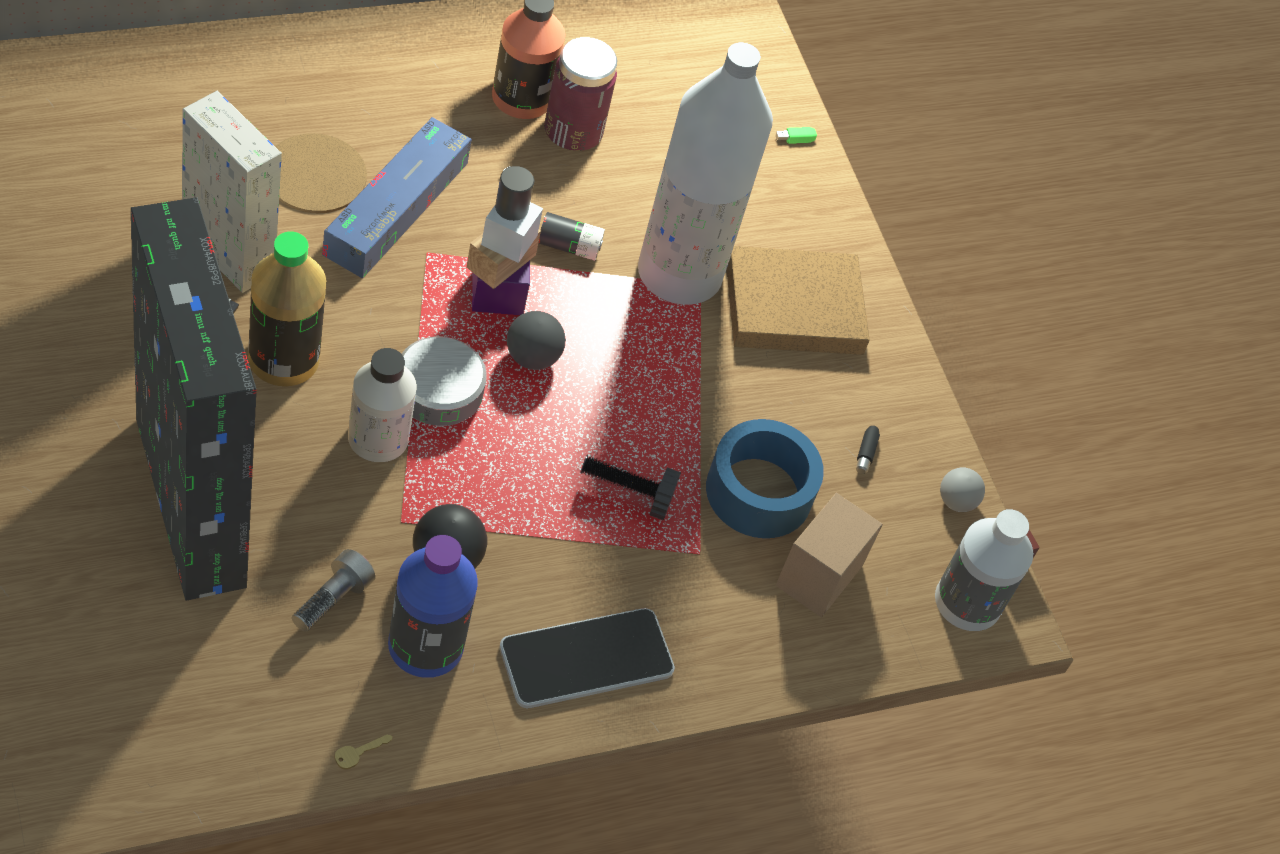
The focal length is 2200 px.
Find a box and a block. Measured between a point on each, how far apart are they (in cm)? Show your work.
Box: pixel (797, 300), depth ≈ 220.4 cm
Block: pixel (511, 233), depth ≈ 206.2 cm
Difference in the image plane ≈ 28.3 cm
Depth difference = 220.4 - 206.2 = 14.2 cm
Straight-line distance = √(difference in the image plane² + depth difference²) = √(28.3² + 14.2²) = 31.7 cm
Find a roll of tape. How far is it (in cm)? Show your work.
Location: (776, 451)
Edge pixels: (740, 532), (787, 424)
Size in pixels = √((787 - 740)² + (532 - 424)²) = 118 px
True size ≈ 11.4 cm
Distance = focal length · true size / size in pixels = 2200 · 11.4 / 118 = 212.5 cm
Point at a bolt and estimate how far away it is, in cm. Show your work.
Location: (342, 581)
Edge pixels: (297, 627), (365, 559)
Size in pixels = √((365 - 297)² + (627 - 559)²) = 96 px
True size ≈ 8.4 cm
Distance = focal length · true size / size in pixels = 2200 · 8.4 / 96 = 192.5 cm
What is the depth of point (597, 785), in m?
2.855
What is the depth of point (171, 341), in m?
1.708
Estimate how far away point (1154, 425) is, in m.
3.359
